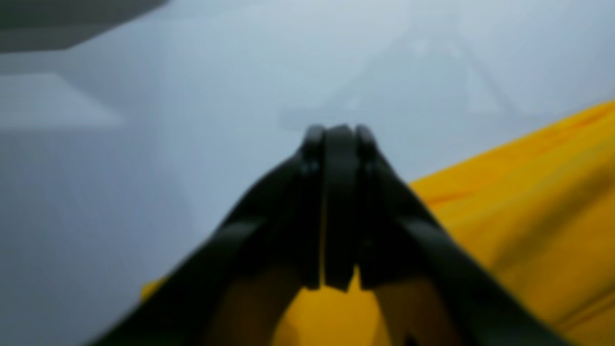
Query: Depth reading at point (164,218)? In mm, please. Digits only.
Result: 243
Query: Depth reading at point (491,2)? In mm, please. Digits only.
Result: 300
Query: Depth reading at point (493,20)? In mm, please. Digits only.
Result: 288
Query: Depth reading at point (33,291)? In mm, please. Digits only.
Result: 230
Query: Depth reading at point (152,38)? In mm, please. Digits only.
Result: 339
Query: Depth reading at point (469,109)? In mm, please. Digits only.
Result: 247
